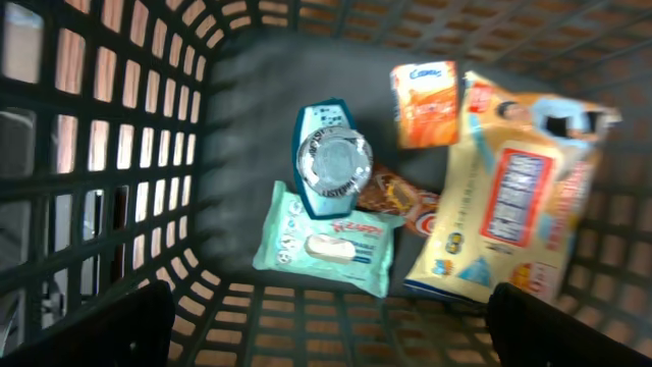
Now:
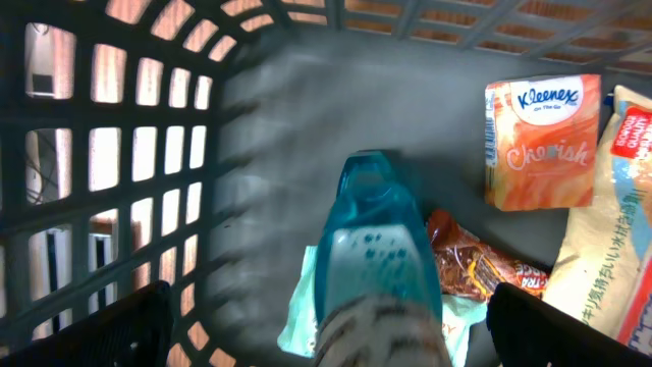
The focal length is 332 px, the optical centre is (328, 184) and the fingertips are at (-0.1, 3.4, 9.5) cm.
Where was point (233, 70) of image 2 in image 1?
[220, 56]
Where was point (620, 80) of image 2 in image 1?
[470, 67]
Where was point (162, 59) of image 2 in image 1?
[183, 37]
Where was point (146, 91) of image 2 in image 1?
[172, 55]
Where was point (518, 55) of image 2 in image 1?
[408, 49]
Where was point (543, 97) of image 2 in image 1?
[422, 74]
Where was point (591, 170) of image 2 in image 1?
[455, 120]
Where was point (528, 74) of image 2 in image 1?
[414, 61]
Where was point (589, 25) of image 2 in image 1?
[439, 27]
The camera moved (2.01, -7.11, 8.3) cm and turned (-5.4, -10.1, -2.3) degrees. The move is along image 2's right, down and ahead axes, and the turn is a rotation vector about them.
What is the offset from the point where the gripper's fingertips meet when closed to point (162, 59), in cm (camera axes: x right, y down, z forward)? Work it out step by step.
In image 1: (183, 37)
Lens distortion: small
Corrected for the turn = (183, 37) rotated by (5.4, 10.1, 2.3) degrees = (250, 3)
Parallax in x = 250 − 162 = 88 px
Pixels from centre = 250 − 328 = -78 px
Depth = (focal length × move right − pixels from centre × move ahead) / parallax = (332 × 2.01 − (-78) × 8.3) / 88 = (667.32 − (-647.4)) / 88 = 1314.72 / 88 = 14.9 cm
Right of the camera = (x − centre x) × depth / focal length = (162 − 328) × 14.9 / 332 = -7.5 cm
Down from the camera = (y − centre y) × depth / focal length = (59 − 184) × 14.9 / 332 = -5.6 cm
From the fingertips = (right, down, depth) − fingertips = (-7.5, -5.6, 14.9) − (-0.1, 3.4, 9.5) = (-7.4, -9.0, 5.4) cm
Between the fingers? no
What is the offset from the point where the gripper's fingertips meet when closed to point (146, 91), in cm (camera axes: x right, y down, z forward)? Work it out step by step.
In image 1: (172, 55)
Lens distortion: small
Corrected for the turn = (172, 55) rotated by (5.4, 10.1, 2.3) degrees = (239, 22)
Parallax in x = 239 − 146 = 93 px
Pixels from centre = 239 − 328 = -89 px
Depth = (focal length × move right − pixels from centre × move ahead) / parallax = (332 × 2.01 − (-89) × 8.3) / 93 = (667.32 − (-738.7)) / 93 = 1406.02 / 93 = 15.1 cm
Right of the camera = (x − centre x) × depth / focal length = (146 − 328) × 15.1 / 332 = -8.3 cm
Down from the camera = (y − centre y) × depth / focal length = (91 − 184) × 15.1 / 332 = -4.2 cm
From the fingertips = (right, down, depth) − fingertips = (-8.3, -4.2, 15.1) − (-0.1, 3.4, 9.5) = (-8.2, -7.6, 5.6) cm
Between the fingers? no
